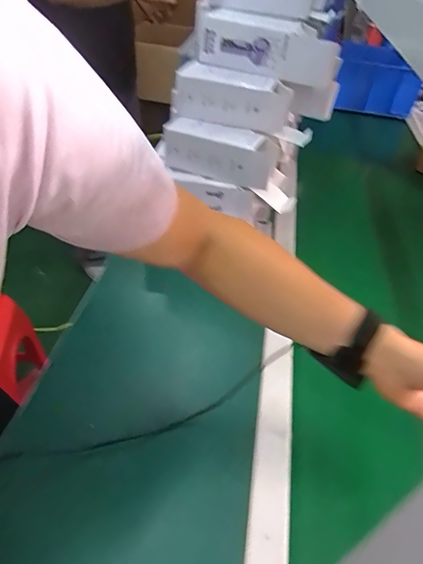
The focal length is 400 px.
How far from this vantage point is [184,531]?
43.2 cm

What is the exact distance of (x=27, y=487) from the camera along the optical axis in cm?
43.1

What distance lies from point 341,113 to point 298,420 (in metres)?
1.204

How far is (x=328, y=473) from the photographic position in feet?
1.738

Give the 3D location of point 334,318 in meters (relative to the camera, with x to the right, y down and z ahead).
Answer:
(0.118, 0.035, 0.388)

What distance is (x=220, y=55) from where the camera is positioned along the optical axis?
0.692 m

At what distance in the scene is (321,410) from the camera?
0.552 meters

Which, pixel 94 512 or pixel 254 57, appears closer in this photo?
pixel 94 512

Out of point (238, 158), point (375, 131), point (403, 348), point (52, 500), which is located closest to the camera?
point (403, 348)

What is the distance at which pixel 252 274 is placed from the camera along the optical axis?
39.4 centimetres

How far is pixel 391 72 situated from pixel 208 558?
138.0 centimetres

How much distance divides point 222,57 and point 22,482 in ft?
2.262

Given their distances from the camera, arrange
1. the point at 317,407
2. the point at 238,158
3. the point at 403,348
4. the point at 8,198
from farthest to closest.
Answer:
1. the point at 238,158
2. the point at 317,407
3. the point at 403,348
4. the point at 8,198

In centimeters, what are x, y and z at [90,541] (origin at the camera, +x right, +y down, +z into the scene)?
(-12.4, 26.7, 41.6)

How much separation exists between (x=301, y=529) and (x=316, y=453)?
95 millimetres

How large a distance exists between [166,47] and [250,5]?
1.026 meters

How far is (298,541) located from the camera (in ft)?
1.699

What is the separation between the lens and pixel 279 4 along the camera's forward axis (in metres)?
0.721

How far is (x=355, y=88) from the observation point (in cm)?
139.9

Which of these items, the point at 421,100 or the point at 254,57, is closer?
the point at 254,57

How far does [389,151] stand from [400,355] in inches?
43.44

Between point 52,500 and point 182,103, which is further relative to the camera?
point 182,103

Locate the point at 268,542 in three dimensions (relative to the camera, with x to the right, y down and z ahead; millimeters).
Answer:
(60, 273, 424)
